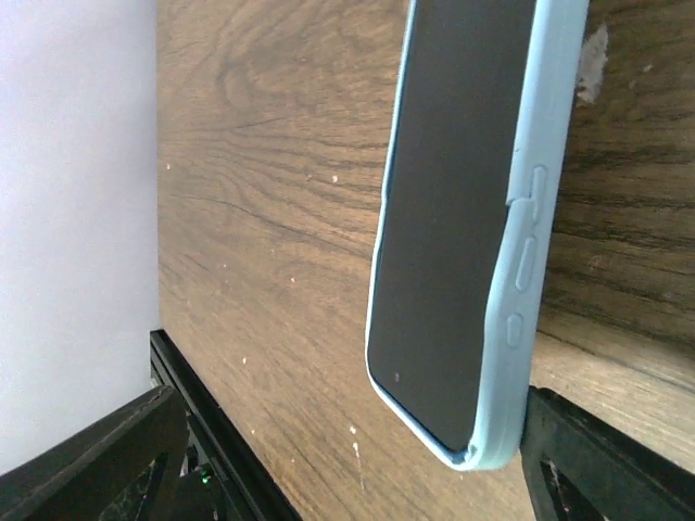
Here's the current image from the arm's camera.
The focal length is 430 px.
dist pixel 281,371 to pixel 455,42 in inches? 8.7
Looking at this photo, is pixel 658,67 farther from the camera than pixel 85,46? no
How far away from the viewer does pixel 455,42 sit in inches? 4.6
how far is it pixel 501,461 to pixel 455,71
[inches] 3.9
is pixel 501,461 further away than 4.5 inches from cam no
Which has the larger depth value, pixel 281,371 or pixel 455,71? pixel 281,371
